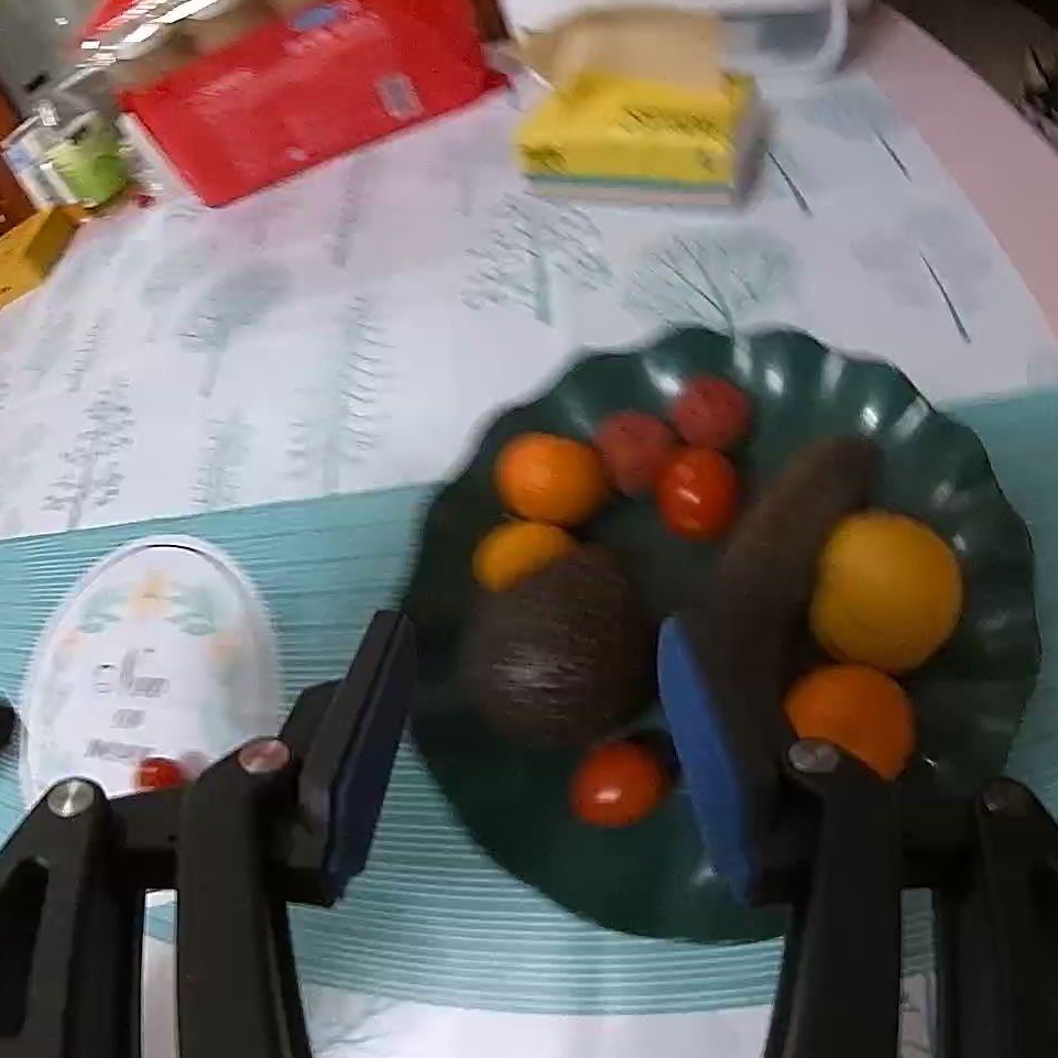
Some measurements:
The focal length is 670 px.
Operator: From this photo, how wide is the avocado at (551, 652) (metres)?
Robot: 0.067 metres
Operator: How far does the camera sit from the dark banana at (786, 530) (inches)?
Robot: 8.6 inches
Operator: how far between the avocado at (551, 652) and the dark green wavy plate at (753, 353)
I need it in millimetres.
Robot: 159 millimetres
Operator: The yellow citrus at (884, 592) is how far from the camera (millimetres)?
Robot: 188 millimetres
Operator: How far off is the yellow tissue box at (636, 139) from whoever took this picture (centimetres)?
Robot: 34.8 centimetres
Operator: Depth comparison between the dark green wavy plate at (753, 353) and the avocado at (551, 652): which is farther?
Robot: the dark green wavy plate
